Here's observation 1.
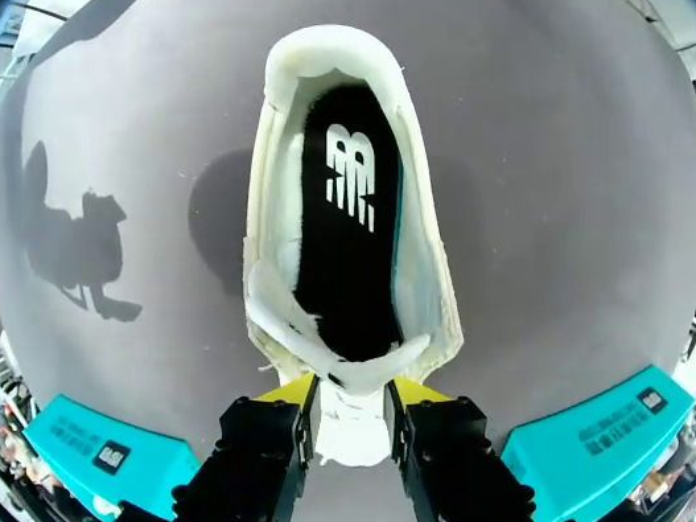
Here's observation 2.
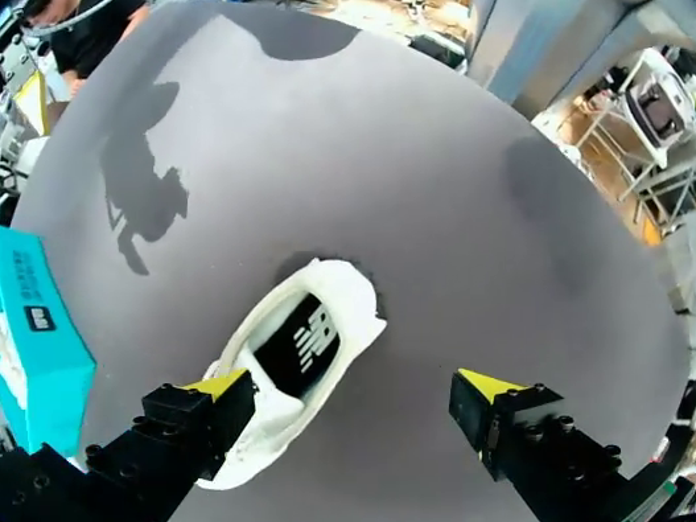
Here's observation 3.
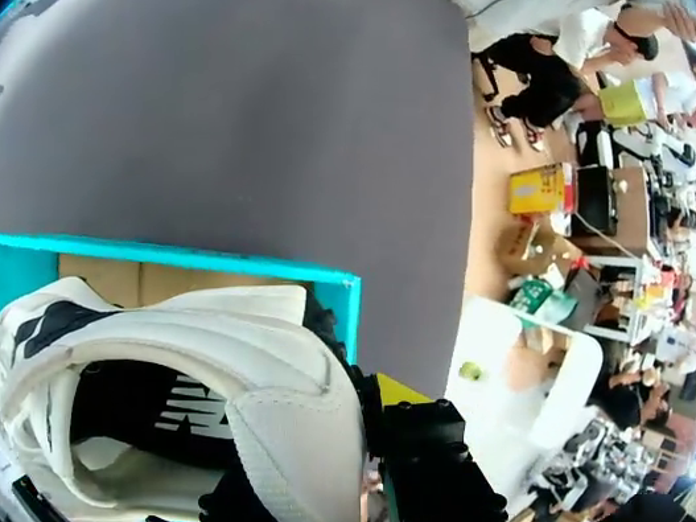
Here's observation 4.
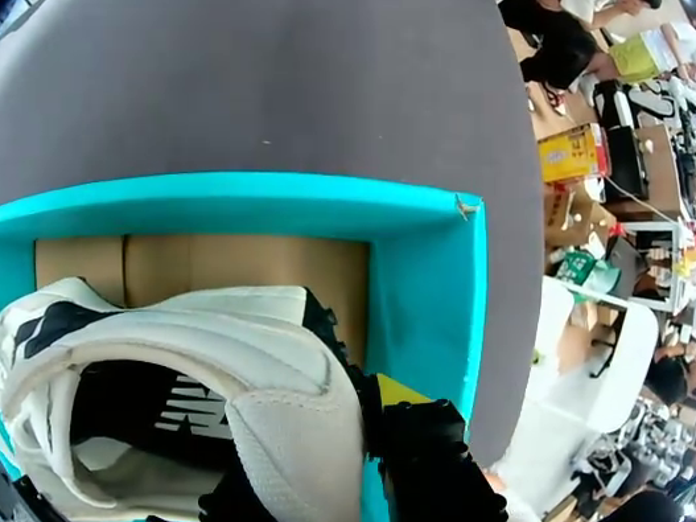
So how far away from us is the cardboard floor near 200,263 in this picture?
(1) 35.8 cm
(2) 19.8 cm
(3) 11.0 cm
2
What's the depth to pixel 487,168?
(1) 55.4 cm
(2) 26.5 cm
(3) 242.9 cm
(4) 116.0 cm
2
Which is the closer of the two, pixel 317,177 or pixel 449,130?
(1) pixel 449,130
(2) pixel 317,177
2
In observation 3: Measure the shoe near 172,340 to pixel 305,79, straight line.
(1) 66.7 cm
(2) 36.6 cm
2
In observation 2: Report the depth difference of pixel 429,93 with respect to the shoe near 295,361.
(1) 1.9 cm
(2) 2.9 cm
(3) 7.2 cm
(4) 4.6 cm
3
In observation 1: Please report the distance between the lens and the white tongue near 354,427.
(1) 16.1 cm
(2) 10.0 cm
1
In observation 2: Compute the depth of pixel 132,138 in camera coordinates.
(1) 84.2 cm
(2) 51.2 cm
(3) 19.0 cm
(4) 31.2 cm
4
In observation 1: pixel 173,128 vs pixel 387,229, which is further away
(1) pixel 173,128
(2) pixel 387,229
1
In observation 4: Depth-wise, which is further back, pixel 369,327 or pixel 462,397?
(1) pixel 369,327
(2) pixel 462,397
1
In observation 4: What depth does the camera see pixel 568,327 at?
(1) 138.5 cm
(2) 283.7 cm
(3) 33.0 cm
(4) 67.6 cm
1
